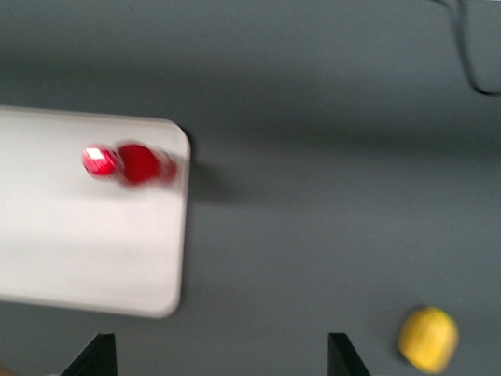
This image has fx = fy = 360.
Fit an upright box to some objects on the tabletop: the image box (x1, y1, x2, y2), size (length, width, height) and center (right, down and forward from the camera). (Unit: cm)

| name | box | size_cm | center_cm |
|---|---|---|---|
| yellow object | [398, 307, 459, 374] | [7.8, 5.8, 4.3] | [23.6, 19.7, 46.6] |

